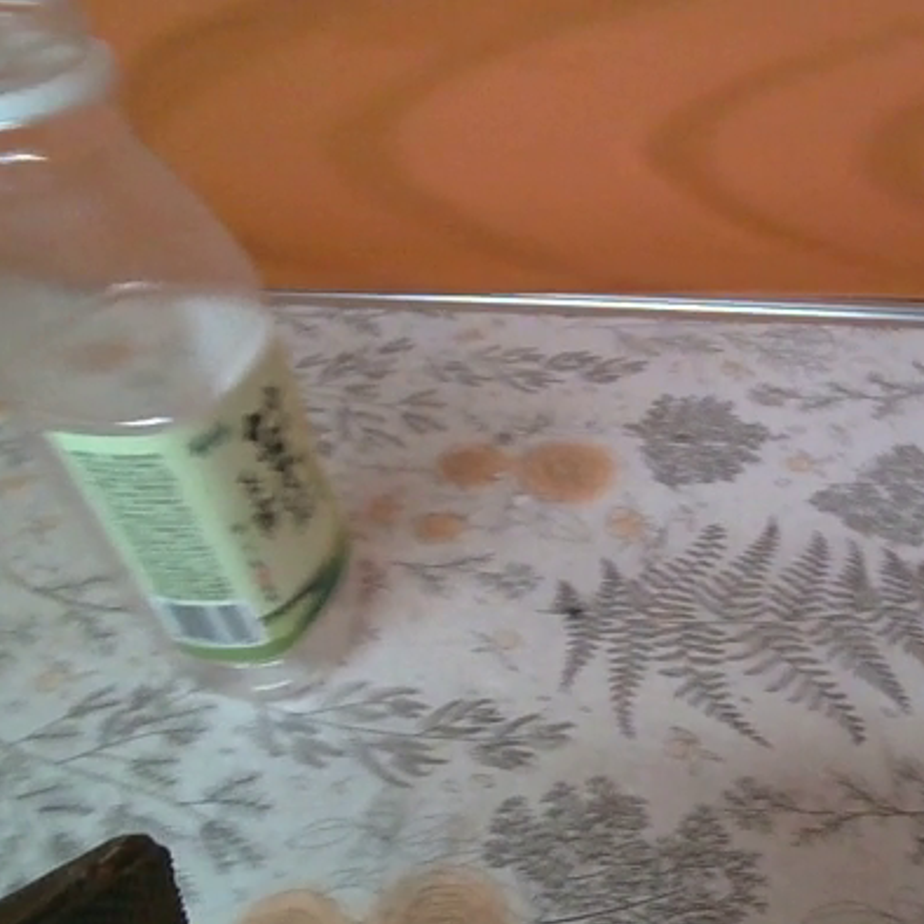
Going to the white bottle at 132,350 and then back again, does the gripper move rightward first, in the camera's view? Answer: no
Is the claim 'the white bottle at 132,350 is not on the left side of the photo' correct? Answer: no
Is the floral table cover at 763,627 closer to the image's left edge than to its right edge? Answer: no
